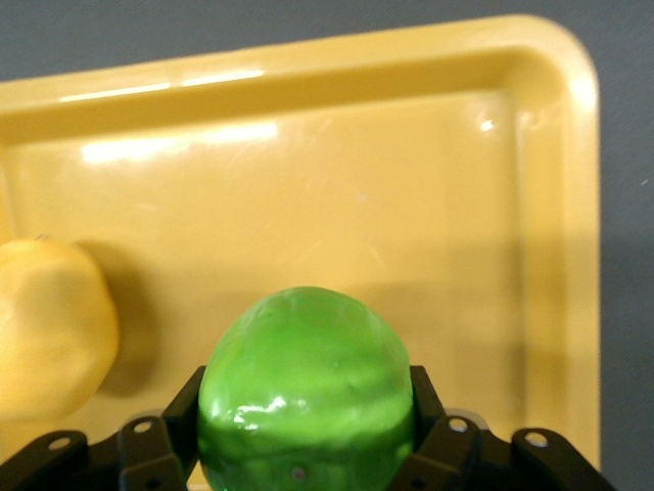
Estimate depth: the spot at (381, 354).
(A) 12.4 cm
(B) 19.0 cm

A

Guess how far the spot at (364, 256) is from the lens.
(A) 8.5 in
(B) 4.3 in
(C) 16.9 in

A

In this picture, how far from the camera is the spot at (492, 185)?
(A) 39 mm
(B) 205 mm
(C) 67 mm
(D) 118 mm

B

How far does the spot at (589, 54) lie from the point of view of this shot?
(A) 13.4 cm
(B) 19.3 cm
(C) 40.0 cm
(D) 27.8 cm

B

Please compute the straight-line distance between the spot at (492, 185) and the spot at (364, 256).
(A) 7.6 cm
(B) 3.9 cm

A

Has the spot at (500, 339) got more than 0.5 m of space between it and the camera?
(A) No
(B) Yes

A

